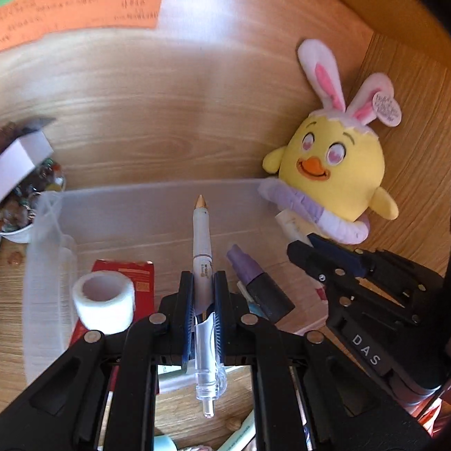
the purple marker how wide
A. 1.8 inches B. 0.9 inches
B
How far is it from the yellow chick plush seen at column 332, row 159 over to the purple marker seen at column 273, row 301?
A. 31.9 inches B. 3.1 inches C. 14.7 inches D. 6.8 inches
D
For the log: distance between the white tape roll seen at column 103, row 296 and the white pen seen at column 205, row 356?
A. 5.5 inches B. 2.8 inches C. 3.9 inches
B
